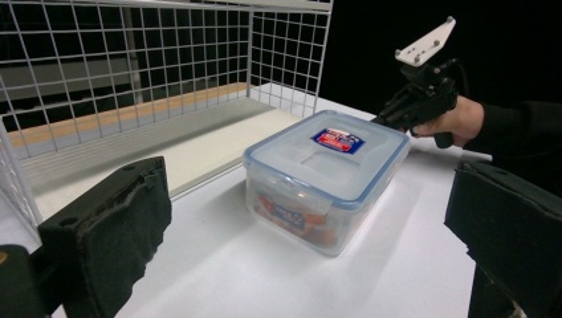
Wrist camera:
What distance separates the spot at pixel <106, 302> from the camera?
62 millimetres.
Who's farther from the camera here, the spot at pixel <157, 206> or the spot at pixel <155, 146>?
The spot at pixel <155, 146>.
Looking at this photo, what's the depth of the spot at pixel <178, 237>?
262 millimetres.
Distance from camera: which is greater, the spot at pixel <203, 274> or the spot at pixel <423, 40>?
The spot at pixel <423, 40>.
